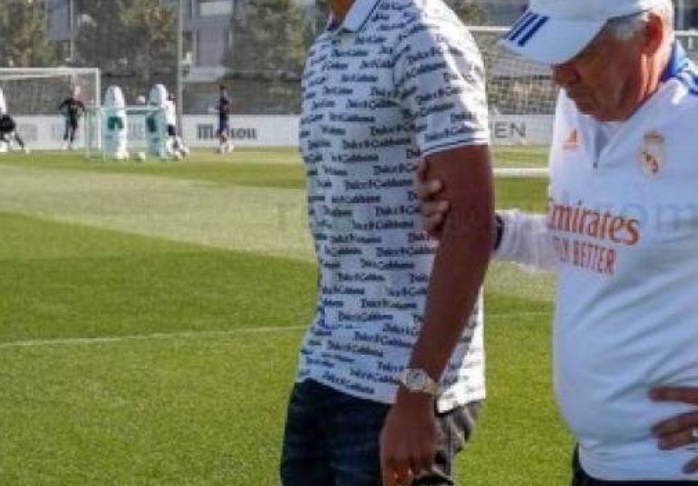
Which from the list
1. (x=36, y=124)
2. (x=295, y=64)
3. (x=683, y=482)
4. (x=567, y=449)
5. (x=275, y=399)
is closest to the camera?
(x=683, y=482)

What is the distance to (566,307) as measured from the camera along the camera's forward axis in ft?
11.4

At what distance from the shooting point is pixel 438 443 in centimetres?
373

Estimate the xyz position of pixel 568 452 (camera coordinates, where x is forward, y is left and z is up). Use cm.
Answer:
(793, -94, -90)

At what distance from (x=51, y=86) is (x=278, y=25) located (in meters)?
11.9

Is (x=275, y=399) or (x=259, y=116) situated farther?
(x=259, y=116)

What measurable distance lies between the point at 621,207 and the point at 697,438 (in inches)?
16.9

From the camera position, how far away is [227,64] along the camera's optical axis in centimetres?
6221

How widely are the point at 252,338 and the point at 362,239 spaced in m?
7.83

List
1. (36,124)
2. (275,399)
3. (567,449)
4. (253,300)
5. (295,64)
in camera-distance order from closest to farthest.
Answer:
(567,449) → (275,399) → (253,300) → (36,124) → (295,64)

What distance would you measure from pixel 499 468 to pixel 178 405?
7.18 feet

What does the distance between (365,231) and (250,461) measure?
13.7ft

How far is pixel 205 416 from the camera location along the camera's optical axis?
8.93 m

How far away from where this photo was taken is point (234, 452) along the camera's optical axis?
26.5 ft

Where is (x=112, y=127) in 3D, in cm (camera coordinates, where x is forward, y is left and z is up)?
(4294, 540, 265)

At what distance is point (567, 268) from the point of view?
3484 mm

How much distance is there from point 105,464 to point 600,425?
187 inches

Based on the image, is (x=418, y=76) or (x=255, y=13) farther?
(x=255, y=13)

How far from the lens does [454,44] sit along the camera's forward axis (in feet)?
12.3

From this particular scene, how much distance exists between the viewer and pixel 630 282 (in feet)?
10.8

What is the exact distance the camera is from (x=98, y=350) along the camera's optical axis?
1117cm

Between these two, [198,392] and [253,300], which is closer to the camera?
[198,392]

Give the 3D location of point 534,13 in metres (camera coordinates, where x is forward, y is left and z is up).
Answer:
(3.27, -0.33, 0.41)
